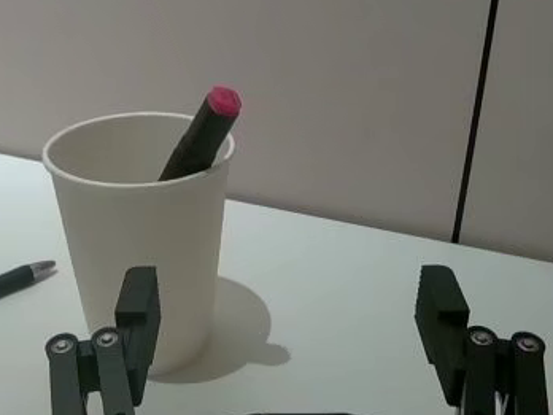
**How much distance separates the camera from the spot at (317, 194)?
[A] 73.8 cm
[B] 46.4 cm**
[B] 46.4 cm

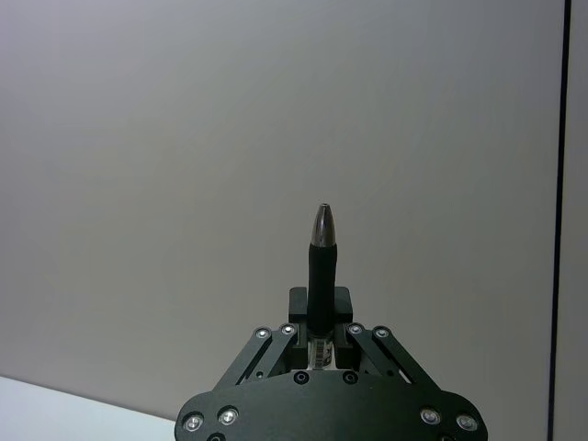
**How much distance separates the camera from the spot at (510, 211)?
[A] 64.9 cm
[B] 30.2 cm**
[B] 30.2 cm

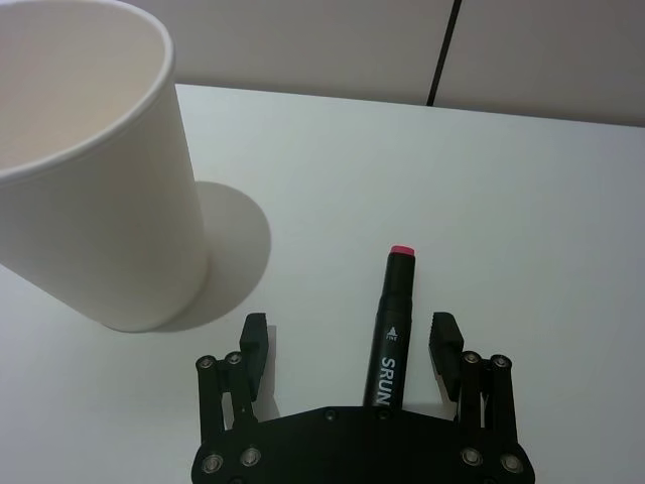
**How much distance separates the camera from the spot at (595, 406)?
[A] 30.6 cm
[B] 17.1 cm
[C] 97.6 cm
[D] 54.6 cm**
[B] 17.1 cm

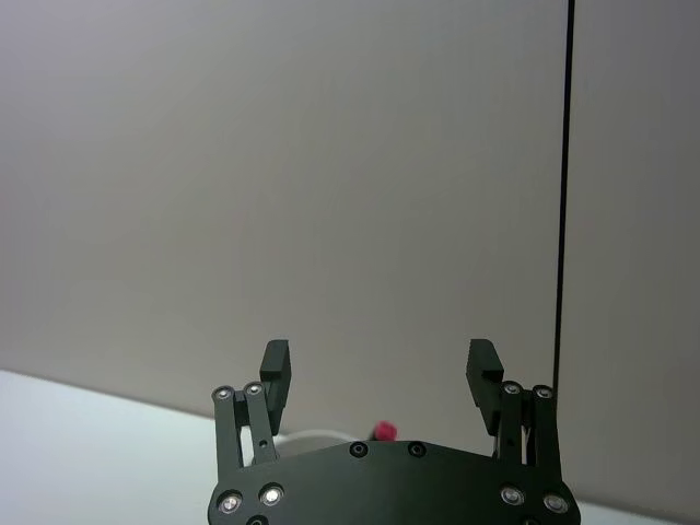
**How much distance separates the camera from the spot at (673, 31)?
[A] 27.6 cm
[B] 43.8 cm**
[A] 27.6 cm

